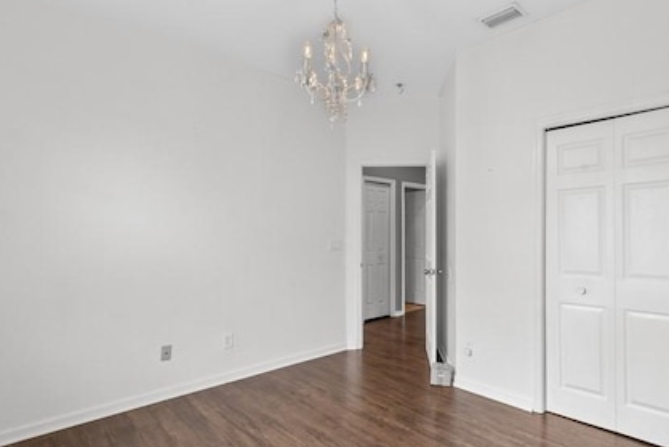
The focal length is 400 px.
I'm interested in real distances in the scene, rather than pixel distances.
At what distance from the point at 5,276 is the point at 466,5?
347 cm

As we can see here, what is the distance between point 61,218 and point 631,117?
382 cm

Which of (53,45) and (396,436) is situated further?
(53,45)

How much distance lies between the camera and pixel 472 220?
329 centimetres

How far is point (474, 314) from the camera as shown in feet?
10.6

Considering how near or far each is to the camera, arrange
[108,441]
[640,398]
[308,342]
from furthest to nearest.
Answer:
[308,342], [108,441], [640,398]

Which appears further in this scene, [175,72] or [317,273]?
[317,273]

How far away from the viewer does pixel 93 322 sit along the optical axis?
3123 mm

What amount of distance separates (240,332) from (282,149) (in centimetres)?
179

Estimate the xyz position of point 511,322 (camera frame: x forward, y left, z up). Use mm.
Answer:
(2948, -1384, -772)

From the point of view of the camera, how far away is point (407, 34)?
3.18 metres

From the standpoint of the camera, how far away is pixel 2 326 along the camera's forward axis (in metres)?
2.80

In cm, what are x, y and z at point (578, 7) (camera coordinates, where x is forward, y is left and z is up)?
(259, -167, 147)

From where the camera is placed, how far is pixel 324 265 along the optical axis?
4420 mm

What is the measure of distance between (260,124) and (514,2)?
2.39 meters

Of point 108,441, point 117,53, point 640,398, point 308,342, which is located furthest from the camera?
point 308,342

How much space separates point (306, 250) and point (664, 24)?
338 centimetres

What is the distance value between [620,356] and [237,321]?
3.06m

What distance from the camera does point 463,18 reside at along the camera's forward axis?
2888 mm

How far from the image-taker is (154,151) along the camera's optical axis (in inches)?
134

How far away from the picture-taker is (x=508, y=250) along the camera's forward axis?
298 centimetres

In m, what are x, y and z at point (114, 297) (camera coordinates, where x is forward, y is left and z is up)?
(3.21, 1.59, -0.55)

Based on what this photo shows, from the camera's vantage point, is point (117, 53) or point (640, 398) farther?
point (117, 53)
